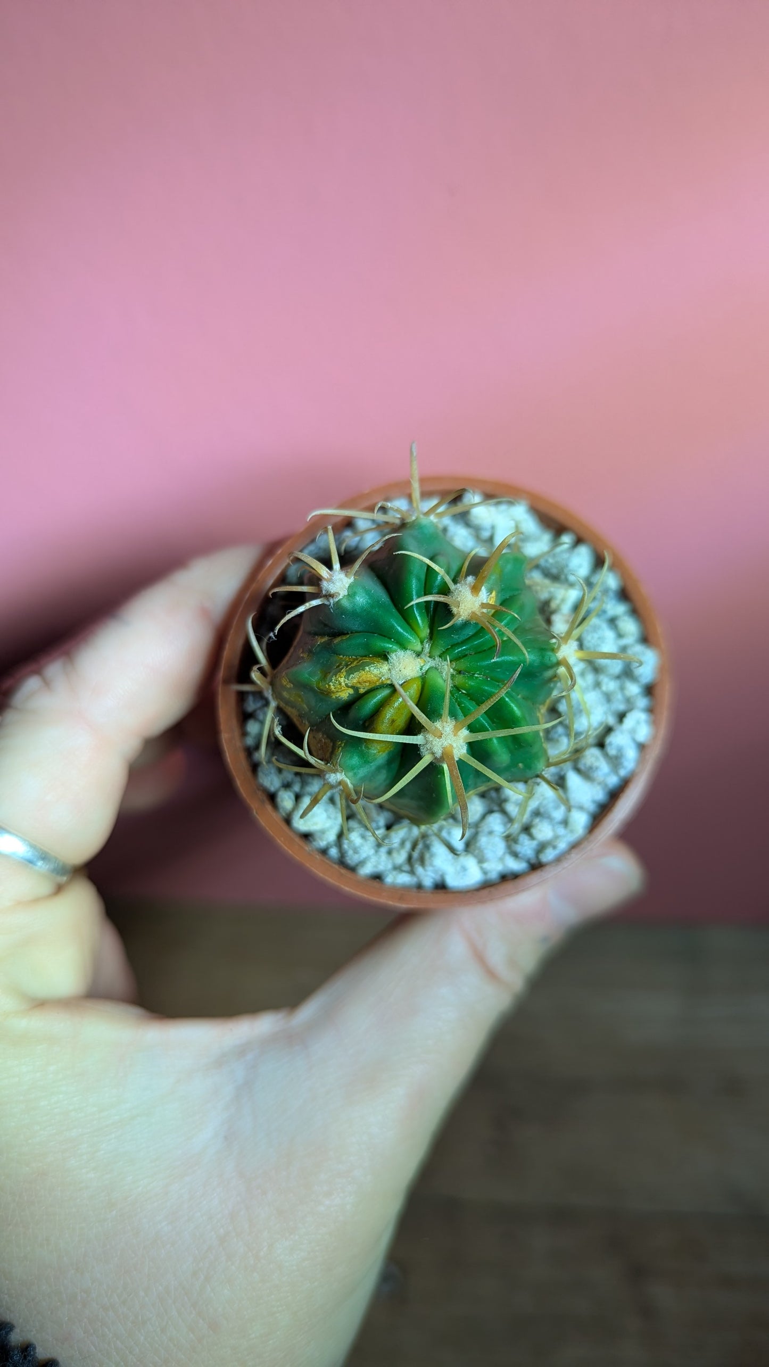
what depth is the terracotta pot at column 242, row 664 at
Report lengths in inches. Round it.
6 in.
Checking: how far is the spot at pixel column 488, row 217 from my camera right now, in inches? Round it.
6 in.
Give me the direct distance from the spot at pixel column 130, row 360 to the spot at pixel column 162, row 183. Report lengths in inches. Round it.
1 in.
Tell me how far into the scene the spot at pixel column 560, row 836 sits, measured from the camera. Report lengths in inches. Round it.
6 in.
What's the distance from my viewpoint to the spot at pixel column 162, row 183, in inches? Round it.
5 in.
